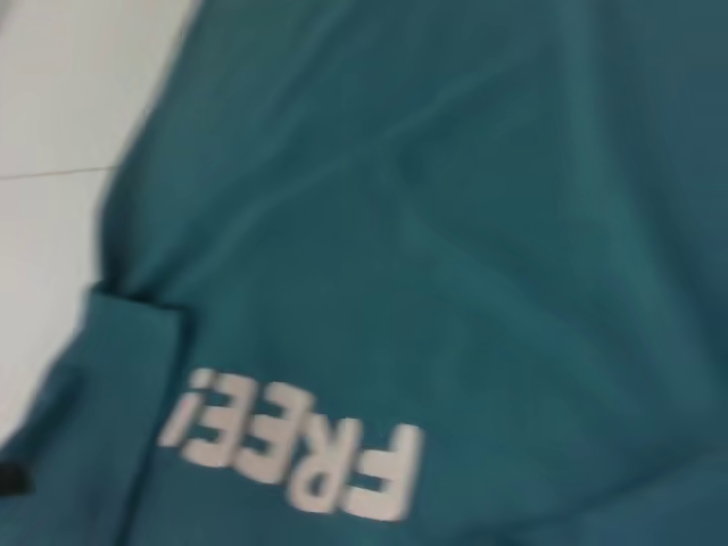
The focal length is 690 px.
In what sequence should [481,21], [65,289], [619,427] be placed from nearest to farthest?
[619,427]
[481,21]
[65,289]

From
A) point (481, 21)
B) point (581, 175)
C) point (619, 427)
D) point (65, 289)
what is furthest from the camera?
point (65, 289)

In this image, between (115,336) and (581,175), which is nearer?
(581,175)

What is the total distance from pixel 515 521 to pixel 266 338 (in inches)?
7.41

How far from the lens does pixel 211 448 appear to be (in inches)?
16.02

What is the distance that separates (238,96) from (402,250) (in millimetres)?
227

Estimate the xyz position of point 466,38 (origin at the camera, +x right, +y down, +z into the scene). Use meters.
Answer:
(0.062, -0.153, 0.444)

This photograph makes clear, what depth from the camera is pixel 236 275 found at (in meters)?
0.456

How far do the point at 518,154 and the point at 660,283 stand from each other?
0.112 meters

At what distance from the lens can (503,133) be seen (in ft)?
1.301

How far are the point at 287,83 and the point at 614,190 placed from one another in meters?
0.271

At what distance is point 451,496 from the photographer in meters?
0.319

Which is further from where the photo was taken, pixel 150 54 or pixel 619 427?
pixel 150 54

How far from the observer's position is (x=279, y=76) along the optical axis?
52.5 cm

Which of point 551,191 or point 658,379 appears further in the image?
point 551,191

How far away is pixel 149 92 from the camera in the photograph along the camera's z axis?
2.054ft

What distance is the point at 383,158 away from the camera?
43.5 cm

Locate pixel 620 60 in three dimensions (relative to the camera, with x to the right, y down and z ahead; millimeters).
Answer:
(136, -117, 377)

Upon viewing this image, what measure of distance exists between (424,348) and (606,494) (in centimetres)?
11.8

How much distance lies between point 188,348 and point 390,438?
0.167 m

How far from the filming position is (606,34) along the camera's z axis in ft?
1.275

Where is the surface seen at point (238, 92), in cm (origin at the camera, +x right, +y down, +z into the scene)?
(-10.4, -14.4, 54.3)

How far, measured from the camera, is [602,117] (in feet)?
1.205
